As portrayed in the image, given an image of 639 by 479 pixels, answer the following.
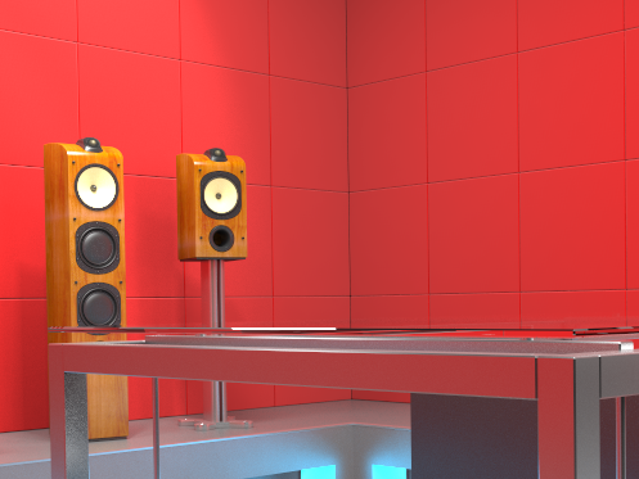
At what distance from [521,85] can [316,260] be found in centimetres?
125

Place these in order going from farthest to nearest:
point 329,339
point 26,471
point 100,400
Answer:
1. point 100,400
2. point 26,471
3. point 329,339

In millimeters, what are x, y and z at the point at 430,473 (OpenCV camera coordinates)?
(107, 227, 1092)

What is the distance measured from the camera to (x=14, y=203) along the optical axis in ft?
14.1

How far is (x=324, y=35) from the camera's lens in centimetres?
548

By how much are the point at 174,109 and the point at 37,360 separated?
1.22 m

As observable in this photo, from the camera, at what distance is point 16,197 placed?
429 cm

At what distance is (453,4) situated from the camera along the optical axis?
5108 mm

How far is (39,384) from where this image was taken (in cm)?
431

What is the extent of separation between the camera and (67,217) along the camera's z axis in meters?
3.88

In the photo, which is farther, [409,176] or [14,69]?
[409,176]

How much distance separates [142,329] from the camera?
2.98 ft

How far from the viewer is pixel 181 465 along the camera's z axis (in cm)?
378

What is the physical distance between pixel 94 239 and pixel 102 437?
68cm

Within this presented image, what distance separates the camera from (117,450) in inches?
142

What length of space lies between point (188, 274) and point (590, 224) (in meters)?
1.67

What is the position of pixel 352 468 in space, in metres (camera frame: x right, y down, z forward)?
(0.13, 0.88, 4.34)

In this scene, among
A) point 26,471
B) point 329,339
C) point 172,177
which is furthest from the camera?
point 172,177

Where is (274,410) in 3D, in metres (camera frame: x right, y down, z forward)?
(-0.20, 0.75, 4.96)

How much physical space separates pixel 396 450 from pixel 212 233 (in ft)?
3.47

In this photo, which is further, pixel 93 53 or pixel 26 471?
pixel 93 53

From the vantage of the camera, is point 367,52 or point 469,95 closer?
point 469,95

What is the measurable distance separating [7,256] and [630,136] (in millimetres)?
2413
